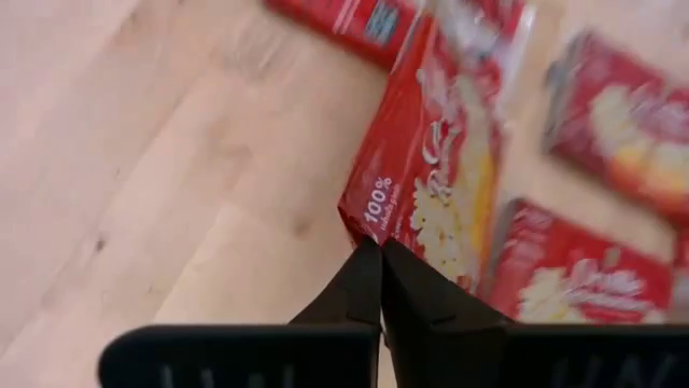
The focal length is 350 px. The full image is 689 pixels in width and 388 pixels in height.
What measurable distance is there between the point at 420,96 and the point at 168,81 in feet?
0.447

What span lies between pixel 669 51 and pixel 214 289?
391mm

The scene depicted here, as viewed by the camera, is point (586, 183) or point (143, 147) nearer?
point (143, 147)

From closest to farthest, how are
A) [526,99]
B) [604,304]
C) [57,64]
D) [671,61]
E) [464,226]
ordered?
[464,226] → [57,64] → [604,304] → [526,99] → [671,61]

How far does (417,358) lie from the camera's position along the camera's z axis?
66 millimetres

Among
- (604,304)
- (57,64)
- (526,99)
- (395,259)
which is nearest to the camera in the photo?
(395,259)

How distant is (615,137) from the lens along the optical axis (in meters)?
0.244

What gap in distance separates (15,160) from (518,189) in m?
0.278

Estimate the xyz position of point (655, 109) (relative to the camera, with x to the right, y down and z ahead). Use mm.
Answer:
(230, -66, 258)

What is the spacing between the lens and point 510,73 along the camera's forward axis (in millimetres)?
243

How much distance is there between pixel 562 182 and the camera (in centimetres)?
24.0

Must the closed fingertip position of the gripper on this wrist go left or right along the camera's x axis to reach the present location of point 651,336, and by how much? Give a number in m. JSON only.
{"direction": "right", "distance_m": 0.020}

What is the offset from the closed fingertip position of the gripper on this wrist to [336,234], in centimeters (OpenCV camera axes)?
(-1.6, 0.2, 8.6)

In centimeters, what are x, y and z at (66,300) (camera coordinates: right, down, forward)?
(-13.0, 4.7, 15.9)

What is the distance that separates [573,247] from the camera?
21.9 cm

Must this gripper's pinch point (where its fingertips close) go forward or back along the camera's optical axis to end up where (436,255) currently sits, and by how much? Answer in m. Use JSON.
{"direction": "forward", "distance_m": 0.021}

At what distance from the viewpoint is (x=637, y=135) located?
0.819 feet

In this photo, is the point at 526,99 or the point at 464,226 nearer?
the point at 464,226

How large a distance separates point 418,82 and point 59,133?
0.563 ft

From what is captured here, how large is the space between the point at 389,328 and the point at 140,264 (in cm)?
13.8

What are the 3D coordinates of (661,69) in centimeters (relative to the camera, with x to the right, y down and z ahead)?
(25.7, -10.5, 28.3)

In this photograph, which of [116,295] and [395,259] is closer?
[395,259]

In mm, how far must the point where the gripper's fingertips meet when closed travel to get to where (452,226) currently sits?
46

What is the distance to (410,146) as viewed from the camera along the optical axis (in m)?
0.124

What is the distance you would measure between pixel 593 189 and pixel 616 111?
0.192 feet

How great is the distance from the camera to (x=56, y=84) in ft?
0.562

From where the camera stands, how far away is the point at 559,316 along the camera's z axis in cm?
20.8
